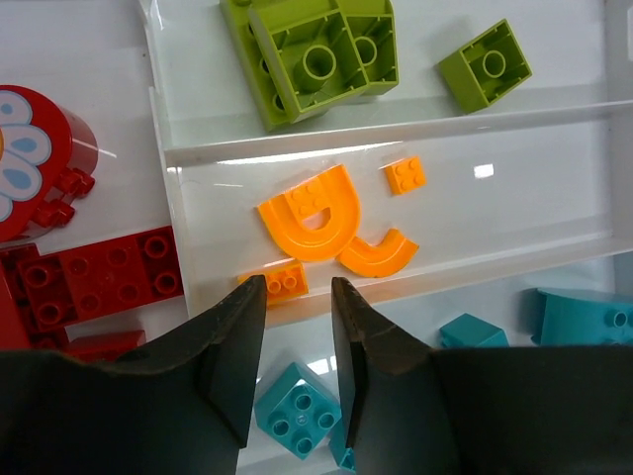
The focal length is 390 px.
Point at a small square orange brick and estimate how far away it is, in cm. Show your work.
Location: (406, 173)
Endpoints: (389, 181), (423, 170)
Apparent size = √((423 − 389)² + (181 − 170)²) = 36 px
True size ≈ 1.9 cm
Distance from the camera = focal length × true size ÷ apparent size = 390 × 1.9 ÷ 36 = 20.6 cm
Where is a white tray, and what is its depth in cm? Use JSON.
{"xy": [550, 208], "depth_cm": 23.4}
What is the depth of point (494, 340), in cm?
19.6
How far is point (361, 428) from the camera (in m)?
0.076
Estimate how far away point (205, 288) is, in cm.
18.9
